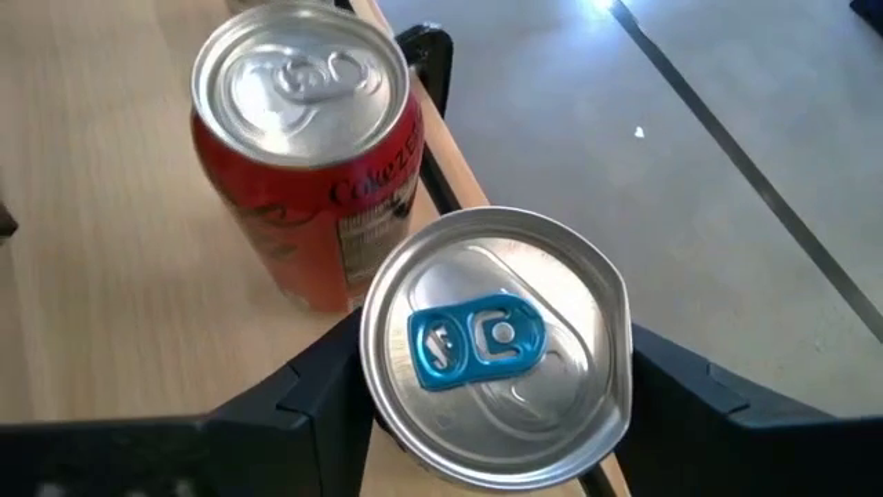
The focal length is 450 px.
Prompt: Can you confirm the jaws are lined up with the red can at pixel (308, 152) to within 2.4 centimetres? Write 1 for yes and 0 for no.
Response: 0

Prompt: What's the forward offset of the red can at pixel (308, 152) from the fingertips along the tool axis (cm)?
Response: Roughly 1.4 centimetres ahead of the tips.

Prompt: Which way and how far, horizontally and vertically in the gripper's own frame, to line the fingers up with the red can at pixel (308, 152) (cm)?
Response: The alignment correction needed for the red can at pixel (308, 152) in the gripper frame is 4.5 centimetres left and 4.0 centimetres up.

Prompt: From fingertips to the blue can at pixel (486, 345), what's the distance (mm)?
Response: The fingertips are 29 millimetres from the blue can at pixel (486, 345).

